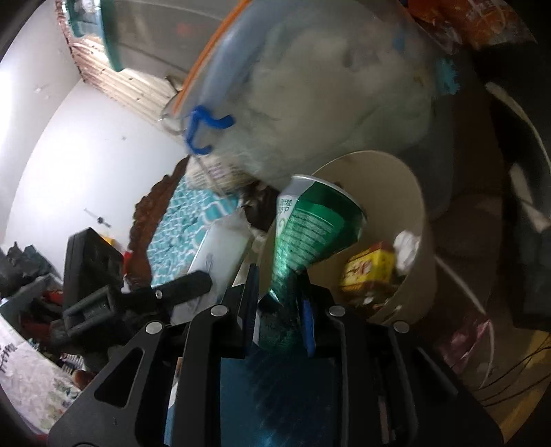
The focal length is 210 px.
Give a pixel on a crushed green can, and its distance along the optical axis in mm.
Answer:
(310, 224), 99 mm

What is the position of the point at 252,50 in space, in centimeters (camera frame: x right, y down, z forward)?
(-1.9, -14.4, 13.6)

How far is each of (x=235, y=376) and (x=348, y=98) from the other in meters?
0.293

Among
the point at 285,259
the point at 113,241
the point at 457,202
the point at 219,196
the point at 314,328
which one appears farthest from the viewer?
the point at 113,241

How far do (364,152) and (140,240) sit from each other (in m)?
2.560

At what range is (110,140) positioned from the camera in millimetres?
1928

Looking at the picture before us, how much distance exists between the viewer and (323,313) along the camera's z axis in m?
0.077

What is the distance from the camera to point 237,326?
0.072 meters

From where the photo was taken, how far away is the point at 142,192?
85.81 inches

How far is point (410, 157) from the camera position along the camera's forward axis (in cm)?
22.0

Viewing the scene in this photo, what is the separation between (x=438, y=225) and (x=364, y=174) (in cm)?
19.1

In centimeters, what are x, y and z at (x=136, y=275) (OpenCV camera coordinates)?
(-165.4, 64.4, 211.0)

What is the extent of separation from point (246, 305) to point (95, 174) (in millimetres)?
2895

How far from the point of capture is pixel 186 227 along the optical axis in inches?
55.38

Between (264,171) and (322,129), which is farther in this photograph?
(264,171)

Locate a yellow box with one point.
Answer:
(368, 268)

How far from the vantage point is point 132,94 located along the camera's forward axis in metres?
1.579

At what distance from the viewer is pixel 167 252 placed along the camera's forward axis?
5.333ft

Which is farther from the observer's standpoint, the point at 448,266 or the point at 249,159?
the point at 249,159
